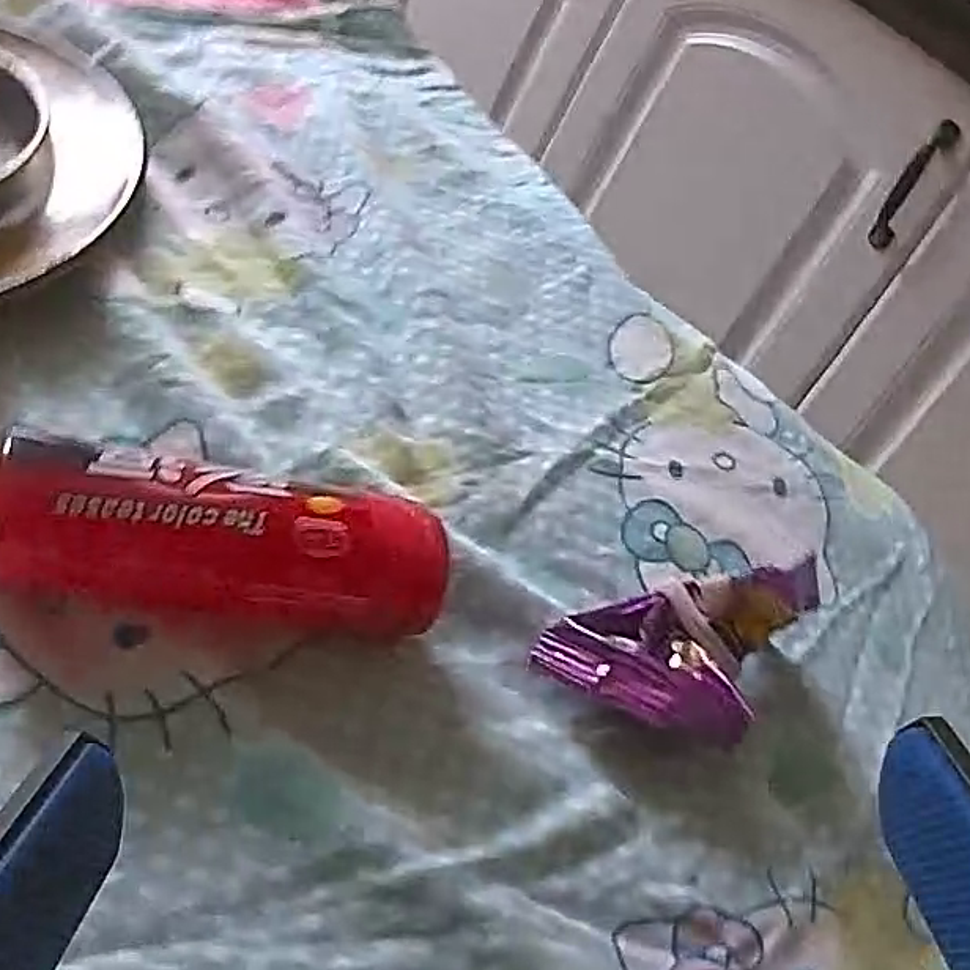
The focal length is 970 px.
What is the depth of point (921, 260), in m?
0.730
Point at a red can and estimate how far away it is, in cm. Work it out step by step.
Position in the image: (216, 548)
Edges: (201, 625), (227, 468)
Apparent size = √((227 - 201)² + (625 - 468)²) = 159 px
Actual size ≈ 3.1 cm
Depth = focal length · actual size / apparent size = 970 · 3.1 / 159 = 18.9 cm
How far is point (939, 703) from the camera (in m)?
0.277
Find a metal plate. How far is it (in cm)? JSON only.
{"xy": [114, 194], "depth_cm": 25.3}
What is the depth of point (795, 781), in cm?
22.9
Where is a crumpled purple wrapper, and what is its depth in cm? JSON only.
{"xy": [673, 659], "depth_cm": 21.5}
